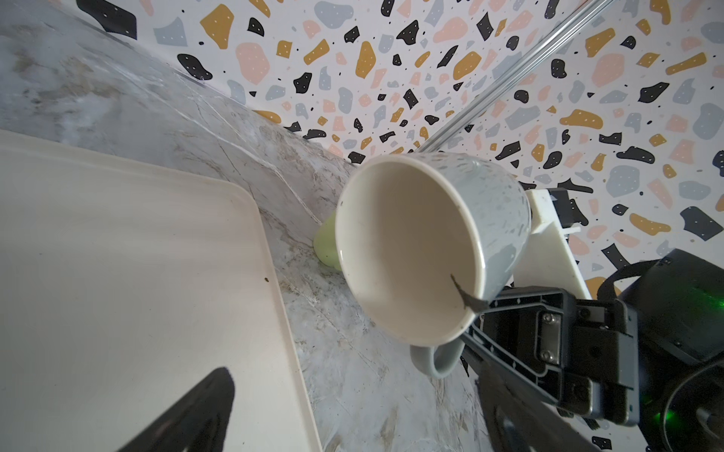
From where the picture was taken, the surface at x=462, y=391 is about 52 centimeters away.
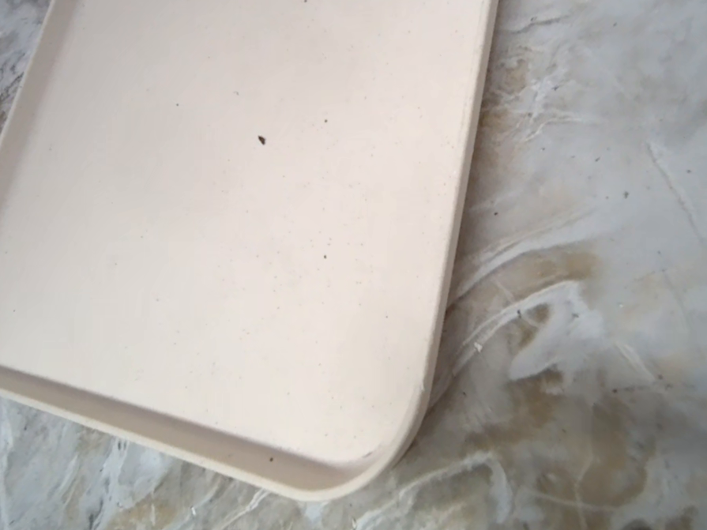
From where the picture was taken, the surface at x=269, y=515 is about 18 centimeters away.
